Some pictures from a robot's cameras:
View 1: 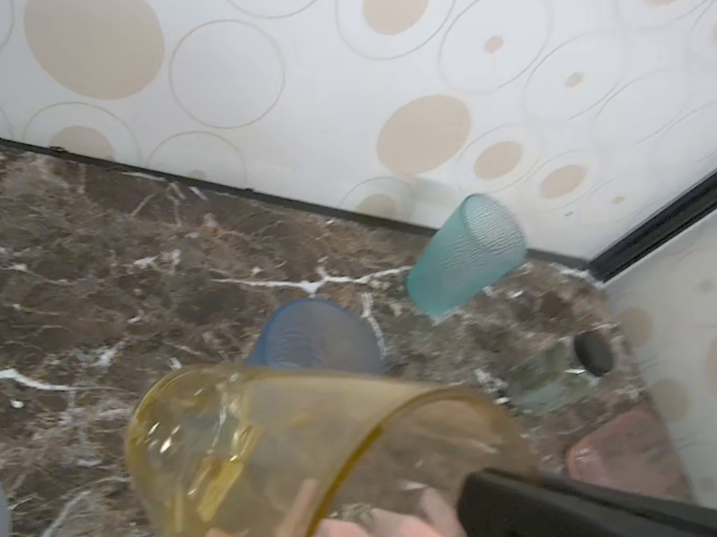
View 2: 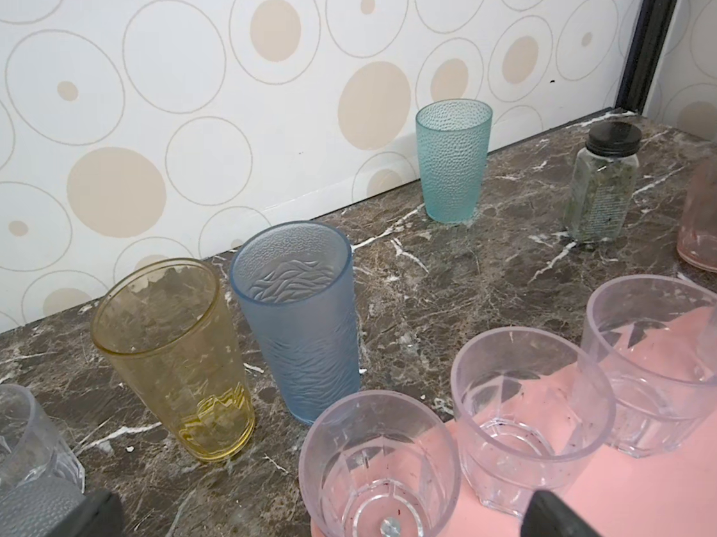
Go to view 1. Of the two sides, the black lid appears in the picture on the right.
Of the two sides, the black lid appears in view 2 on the right.
